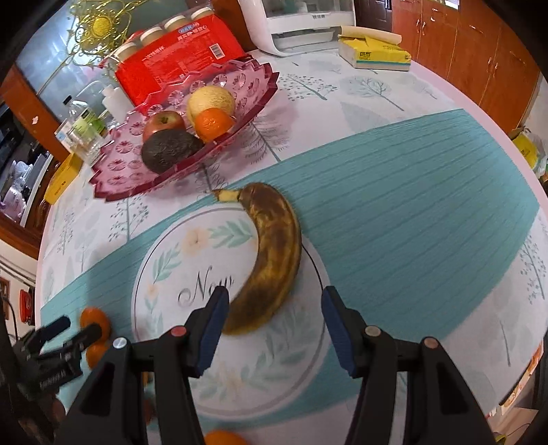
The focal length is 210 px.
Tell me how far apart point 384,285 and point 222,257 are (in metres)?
0.14

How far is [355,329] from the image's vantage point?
77 millimetres

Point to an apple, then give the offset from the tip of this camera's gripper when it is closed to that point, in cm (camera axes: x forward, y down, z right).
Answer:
(163, 124), offset (9.0, -18.3, -14.7)

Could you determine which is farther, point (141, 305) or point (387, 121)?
point (387, 121)

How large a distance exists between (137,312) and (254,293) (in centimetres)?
14.5

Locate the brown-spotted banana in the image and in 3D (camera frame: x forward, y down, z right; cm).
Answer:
[271, 260], at (14.3, 1.7, -0.3)

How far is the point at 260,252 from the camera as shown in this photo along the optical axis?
151 mm

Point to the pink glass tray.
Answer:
(113, 185)

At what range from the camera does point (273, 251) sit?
146mm

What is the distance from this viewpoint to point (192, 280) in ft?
0.59

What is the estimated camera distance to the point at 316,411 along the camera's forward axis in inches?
4.61

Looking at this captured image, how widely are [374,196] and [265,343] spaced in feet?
0.53

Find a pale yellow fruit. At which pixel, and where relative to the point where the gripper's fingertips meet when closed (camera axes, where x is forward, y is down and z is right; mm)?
(211,99), offset (69, -194, -74)

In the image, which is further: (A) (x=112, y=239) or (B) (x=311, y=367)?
(A) (x=112, y=239)

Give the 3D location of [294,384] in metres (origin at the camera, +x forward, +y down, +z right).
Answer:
(0.131, 0.115, 0.015)

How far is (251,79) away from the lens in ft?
0.75

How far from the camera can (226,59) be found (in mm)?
346

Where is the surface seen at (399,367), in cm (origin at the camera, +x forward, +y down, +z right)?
(6.1, 5.3, 5.0)

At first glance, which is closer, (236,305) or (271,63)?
(236,305)

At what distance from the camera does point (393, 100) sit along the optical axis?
0.24 m

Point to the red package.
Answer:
[178,58]

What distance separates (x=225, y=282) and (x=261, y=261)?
4.9cm
